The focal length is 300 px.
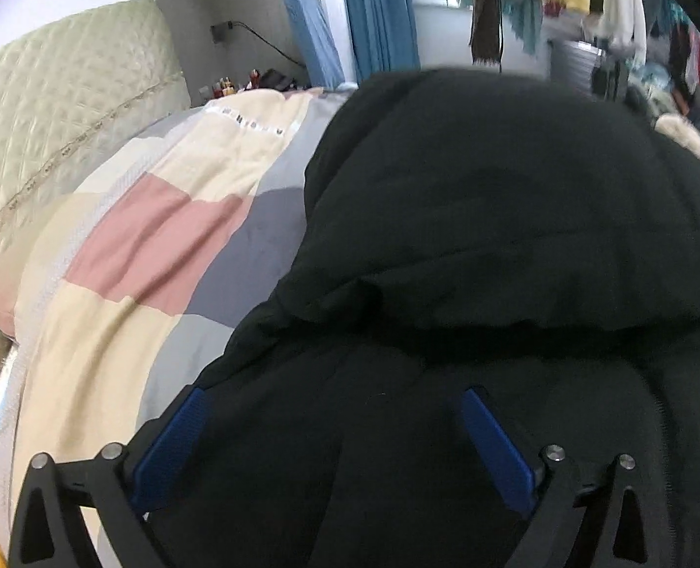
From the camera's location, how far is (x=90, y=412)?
0.489 feet

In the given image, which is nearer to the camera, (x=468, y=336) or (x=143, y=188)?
(x=468, y=336)

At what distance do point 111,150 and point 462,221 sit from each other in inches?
23.78

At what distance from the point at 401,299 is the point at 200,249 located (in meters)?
0.235

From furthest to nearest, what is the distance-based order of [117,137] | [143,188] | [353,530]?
[117,137] → [143,188] → [353,530]

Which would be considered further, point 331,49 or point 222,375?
point 331,49

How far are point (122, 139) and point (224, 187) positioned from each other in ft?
1.430

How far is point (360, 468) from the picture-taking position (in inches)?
4.20

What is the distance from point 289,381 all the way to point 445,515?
0.305 feet

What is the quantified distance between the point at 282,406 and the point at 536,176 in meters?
0.158

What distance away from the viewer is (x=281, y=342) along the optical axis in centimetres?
15.0

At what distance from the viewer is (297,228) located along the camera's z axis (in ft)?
0.914

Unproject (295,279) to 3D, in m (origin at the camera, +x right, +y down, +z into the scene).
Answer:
(-0.026, -0.002, 0.142)

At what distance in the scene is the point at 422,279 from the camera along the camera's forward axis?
0.121m

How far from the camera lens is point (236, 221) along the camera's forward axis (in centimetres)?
30.6

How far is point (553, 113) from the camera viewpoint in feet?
0.389

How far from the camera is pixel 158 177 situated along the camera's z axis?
1.038 feet

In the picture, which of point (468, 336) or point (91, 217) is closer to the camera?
point (468, 336)

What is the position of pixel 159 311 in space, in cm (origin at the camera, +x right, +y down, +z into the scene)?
(-16.5, 2.2, 22.4)

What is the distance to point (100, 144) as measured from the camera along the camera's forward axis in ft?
1.416

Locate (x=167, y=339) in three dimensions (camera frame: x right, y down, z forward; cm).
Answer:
(-14.1, 4.2, 20.0)

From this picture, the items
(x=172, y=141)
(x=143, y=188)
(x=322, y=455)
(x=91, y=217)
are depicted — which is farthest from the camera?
(x=172, y=141)

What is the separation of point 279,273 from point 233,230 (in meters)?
0.097
